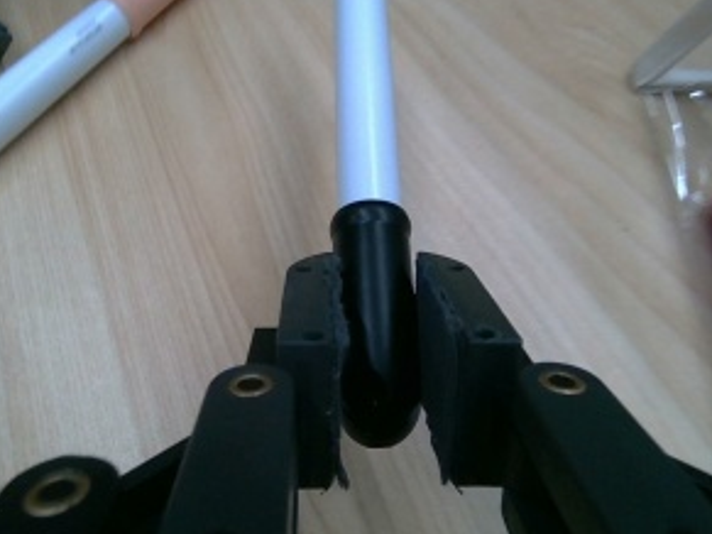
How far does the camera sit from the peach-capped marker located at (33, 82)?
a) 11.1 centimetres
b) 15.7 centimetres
b)
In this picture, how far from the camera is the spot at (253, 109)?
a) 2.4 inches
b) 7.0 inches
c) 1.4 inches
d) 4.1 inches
b)
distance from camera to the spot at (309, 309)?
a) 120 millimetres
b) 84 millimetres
b)
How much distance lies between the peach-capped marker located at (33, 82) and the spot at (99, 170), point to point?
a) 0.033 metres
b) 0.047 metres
a)
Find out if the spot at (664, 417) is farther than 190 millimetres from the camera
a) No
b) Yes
a)
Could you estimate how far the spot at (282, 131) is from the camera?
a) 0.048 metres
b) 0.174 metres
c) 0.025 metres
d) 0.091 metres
b)
